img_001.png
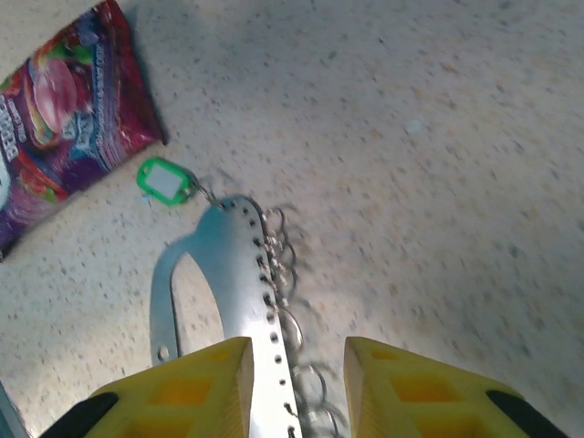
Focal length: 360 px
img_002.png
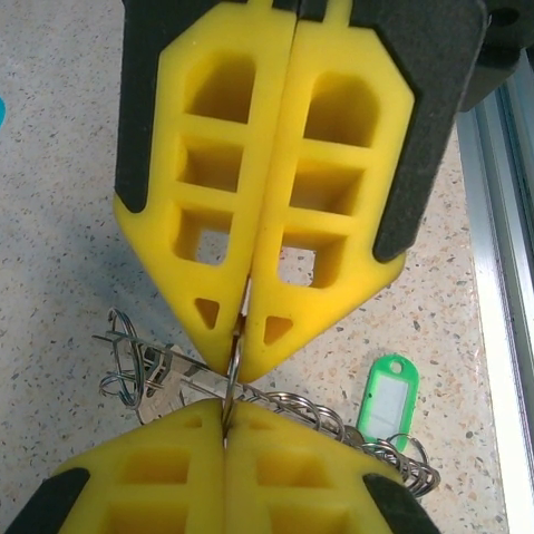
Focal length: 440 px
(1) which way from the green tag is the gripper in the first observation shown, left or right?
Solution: Right
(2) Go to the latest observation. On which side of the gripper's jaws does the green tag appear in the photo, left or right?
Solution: Right
